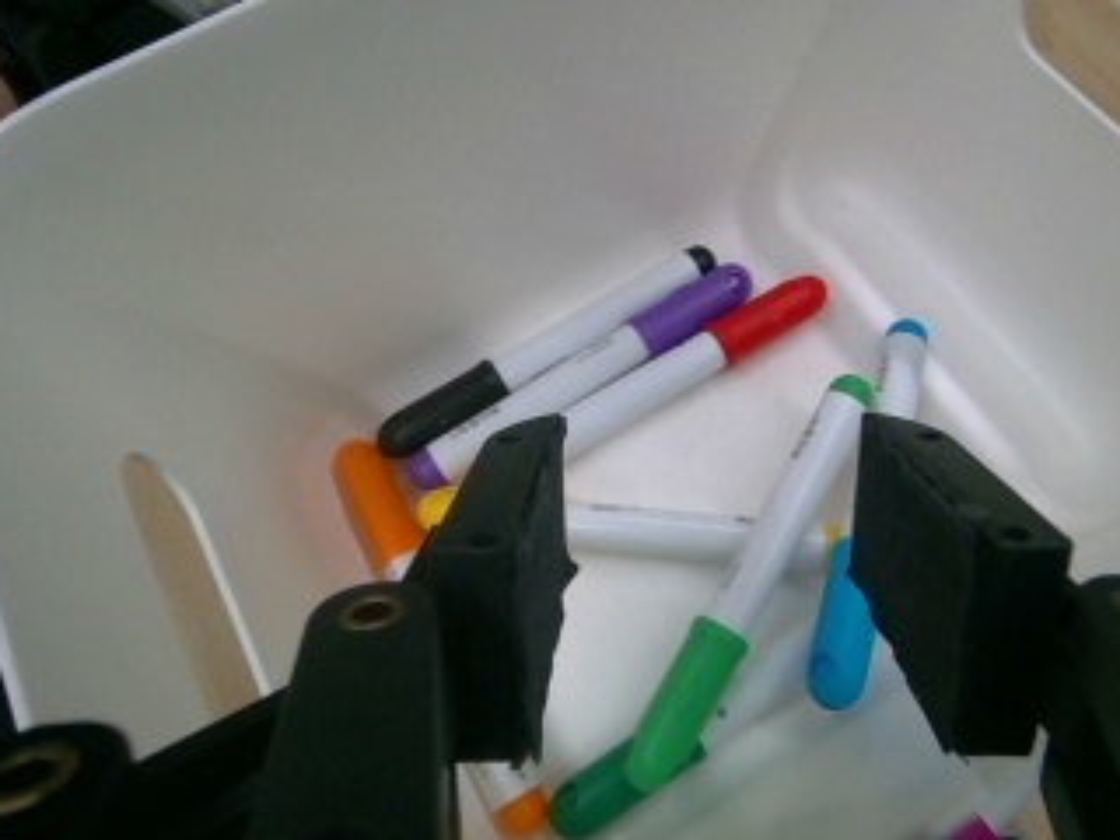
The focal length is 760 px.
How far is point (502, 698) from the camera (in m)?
0.074
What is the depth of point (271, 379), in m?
0.218
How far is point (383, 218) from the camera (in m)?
0.204
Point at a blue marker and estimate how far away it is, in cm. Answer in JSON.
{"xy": [841, 649], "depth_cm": 21.6}
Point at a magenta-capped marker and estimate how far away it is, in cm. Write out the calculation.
Position in the image: (659, 327)
Opposite edges: (417, 481), (746, 273)
Span in the image = sqrt((746 - 417)^2 + (481 - 273)^2) = 389 px
True span: about 13.0 cm
Distance = focal length * true span / span in the image = 760 * 13.0 / 389 = 25.4 cm
